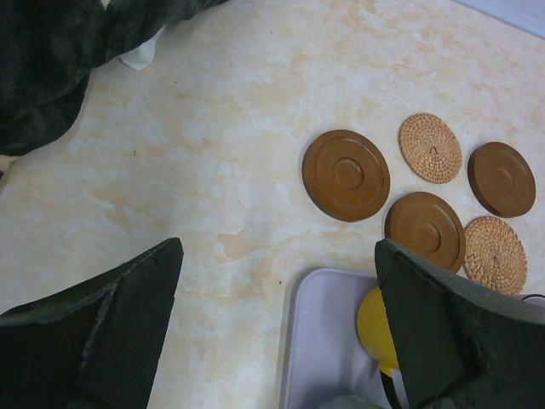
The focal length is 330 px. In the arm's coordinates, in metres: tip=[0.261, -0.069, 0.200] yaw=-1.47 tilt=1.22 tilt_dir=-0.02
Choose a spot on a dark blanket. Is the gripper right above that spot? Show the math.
Dark blanket: pixel (54, 40)
Spot straight below the gripper: (223, 284)
Gap right in the image ~ -0.133 m
Gap up in the image ~ 0.137 m
Image right, in the arm's axes = (cos(yaw), sin(yaw)) = (cos(-1.47), sin(-1.47)) = (0.101, -0.995)
Image up, in the arm's axes = (-sin(yaw), cos(yaw)) = (0.995, 0.101)
Move = gap right * image right + gap up * image up = -0.133 * (0.101, -0.995) + 0.137 * (0.995, 0.101) = (0.123, 0.146) m
Target = tip + move = (0.261, -0.069) + (0.123, 0.146) = (0.384, 0.077) m
Distance to move = sqrt(0.123**2 + 0.146**2) = 0.191 m
Lined up (within 0.02 m)? 0.191 >= 0.02, so no
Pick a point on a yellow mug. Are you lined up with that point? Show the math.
Yellow mug: pixel (373, 330)
Spot straight below the gripper: (223, 284)
Gap right in the image ~ 0.137 m
Gap up in the image ~ -0.042 m
Image right, in the arm's axes = (cos(yaw), sin(yaw)) = (cos(-1.47), sin(-1.47)) = (0.101, -0.995)
Image up, in the arm's axes = (-sin(yaw), cos(yaw)) = (0.995, 0.101)
Move = gap right * image right + gap up * image up = 0.137 * (0.101, -0.995) + (-0.042) * (0.995, 0.101) = (-0.028, -0.141) m
Target = tip + move = (0.261, -0.069) + (-0.028, -0.141) = (0.233, -0.210) m
Distance to move = sqrt((-0.028)**2 + (-0.141)**2) = 0.144 m
Lined up (within 0.02 m)? 0.144 >= 0.02, so no
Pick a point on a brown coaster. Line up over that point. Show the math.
Brown coaster: pixel (345, 169)
Spot straight below the gripper: (223, 284)
Gap right in the image ~ 0.133 m
Gap up in the image ~ 0.132 m
Image right, in the arm's axes = (cos(yaw), sin(yaw)) = (cos(-1.47), sin(-1.47)) = (0.101, -0.995)
Image up, in the arm's axes = (-sin(yaw), cos(yaw)) = (0.995, 0.101)
Move = gap right * image right + gap up * image up = 0.133 * (0.101, -0.995) + 0.132 * (0.995, 0.101) = (0.145, -0.119) m
Target = tip + move = (0.261, -0.069) + (0.145, -0.119) = (0.406, -0.188) m
Distance to move = sqrt(0.145**2 + (-0.119)**2) = 0.188 m
Lined up to begin with (within 0.02 m)? 0.188 >= 0.02, so no
